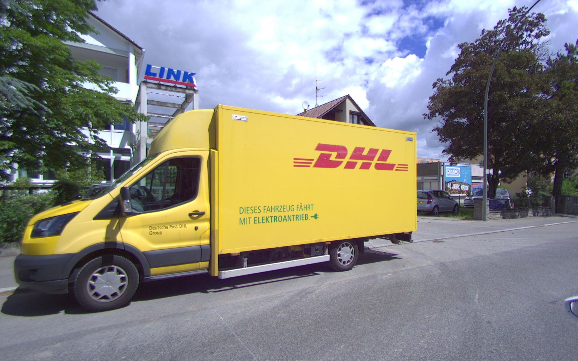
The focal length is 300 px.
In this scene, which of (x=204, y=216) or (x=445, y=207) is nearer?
(x=204, y=216)

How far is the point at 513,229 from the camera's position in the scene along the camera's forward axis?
11347mm

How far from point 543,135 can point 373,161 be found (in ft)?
57.5

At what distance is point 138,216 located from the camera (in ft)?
12.8

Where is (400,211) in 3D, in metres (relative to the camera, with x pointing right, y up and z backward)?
(2.39, -0.59, -6.49)

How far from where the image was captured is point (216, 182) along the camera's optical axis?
4.38 m

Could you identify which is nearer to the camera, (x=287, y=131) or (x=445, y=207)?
(x=287, y=131)

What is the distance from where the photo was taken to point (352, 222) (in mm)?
5774

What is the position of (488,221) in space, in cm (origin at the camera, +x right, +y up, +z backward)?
(902, -170, -1359)

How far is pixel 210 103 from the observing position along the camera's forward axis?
4412 millimetres

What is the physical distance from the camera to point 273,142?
4890mm

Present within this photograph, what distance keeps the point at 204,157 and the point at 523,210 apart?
783 inches

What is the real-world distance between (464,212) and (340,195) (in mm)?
15563

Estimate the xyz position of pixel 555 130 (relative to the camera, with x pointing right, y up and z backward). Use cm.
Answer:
(1591, 305, -1785)

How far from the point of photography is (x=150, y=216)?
13.1ft

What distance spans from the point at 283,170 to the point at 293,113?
3.14 ft

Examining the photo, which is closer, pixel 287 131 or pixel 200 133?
pixel 200 133

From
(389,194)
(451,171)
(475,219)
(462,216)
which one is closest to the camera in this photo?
(389,194)

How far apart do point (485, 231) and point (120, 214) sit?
468 inches

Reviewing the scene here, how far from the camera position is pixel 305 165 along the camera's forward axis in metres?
5.22

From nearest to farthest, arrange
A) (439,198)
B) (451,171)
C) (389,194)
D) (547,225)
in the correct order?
(389,194)
(547,225)
(439,198)
(451,171)

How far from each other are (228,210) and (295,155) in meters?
1.45

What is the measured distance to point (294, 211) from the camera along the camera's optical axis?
5.07 metres
